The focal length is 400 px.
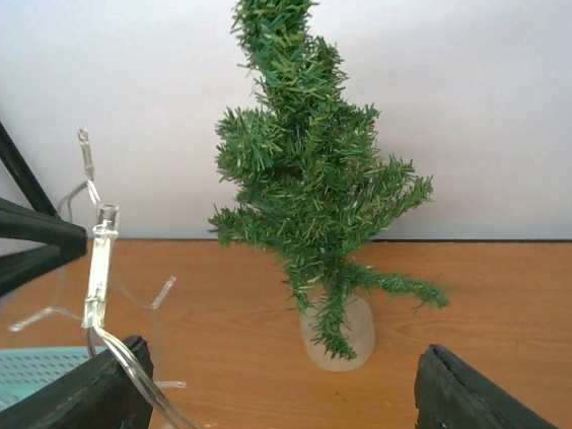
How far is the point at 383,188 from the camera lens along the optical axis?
0.405m

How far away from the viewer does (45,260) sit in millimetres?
229

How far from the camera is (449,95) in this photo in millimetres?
560

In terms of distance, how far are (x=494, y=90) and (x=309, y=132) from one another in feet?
1.141

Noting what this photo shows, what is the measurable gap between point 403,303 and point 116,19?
616mm

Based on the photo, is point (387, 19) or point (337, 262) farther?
point (387, 19)

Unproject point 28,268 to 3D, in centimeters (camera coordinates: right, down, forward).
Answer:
(-14.7, 3.1, 22.4)

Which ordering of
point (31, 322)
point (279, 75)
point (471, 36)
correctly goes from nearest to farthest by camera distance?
1. point (279, 75)
2. point (471, 36)
3. point (31, 322)

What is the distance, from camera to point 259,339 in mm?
571

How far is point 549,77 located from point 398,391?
0.444m

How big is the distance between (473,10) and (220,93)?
0.376 m

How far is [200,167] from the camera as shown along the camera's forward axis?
74.1cm

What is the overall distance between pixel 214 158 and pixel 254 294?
0.255m

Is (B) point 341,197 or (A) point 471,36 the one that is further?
(A) point 471,36

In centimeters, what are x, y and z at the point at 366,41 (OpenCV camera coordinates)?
(11.0, -23.7, 54.7)

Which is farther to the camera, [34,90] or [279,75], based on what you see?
[34,90]

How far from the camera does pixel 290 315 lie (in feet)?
1.960

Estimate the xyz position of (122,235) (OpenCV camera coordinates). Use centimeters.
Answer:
(-37.8, 4.9, 91.0)

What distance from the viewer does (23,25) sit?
664mm

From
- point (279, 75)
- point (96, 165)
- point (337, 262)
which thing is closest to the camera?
point (279, 75)

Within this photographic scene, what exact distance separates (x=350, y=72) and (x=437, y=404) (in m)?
0.555

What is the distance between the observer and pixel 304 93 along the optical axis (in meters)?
0.322

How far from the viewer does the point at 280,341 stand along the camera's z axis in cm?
56.0
